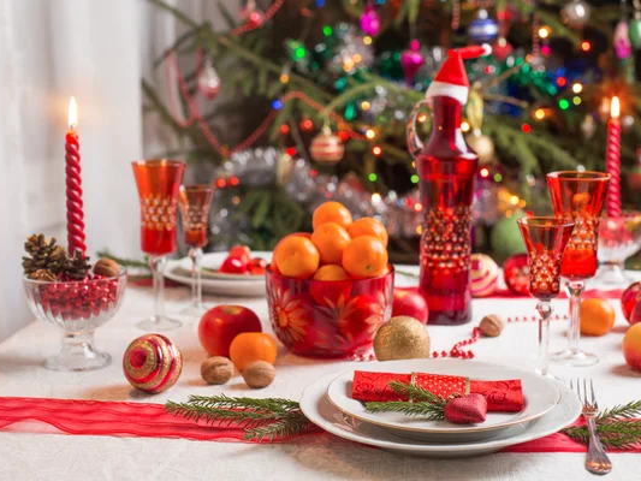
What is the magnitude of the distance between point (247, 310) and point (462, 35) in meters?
2.13

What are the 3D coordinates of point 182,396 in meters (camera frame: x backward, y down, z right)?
(-1.00, 0.18, -0.16)

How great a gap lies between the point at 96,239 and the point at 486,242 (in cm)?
139

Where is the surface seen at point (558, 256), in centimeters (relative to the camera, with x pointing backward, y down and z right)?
(-102, 2, 28)

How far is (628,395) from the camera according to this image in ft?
3.29

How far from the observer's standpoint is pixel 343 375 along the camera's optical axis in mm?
940

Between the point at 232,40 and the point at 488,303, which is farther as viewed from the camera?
the point at 232,40

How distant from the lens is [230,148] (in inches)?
126

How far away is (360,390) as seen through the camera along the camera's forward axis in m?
0.88

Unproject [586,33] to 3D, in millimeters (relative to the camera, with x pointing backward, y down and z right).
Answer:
(-3203, -772, 989)

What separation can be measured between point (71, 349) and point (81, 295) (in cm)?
9

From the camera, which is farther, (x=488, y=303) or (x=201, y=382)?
(x=488, y=303)

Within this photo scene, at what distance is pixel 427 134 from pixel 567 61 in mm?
764

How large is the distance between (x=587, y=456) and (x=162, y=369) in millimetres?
472

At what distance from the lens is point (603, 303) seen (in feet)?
4.11

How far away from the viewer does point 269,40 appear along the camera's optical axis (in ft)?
10.1

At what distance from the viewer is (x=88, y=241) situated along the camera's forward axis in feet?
7.33

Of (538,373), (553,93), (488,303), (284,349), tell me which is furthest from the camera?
(553,93)

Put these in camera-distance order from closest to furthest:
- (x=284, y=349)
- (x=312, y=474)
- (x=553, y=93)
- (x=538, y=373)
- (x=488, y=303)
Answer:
(x=312, y=474), (x=538, y=373), (x=284, y=349), (x=488, y=303), (x=553, y=93)

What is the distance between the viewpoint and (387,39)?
321 cm

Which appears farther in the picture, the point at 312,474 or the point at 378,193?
the point at 378,193

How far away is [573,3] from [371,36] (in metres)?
0.64

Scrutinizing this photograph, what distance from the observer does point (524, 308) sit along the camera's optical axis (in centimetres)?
143
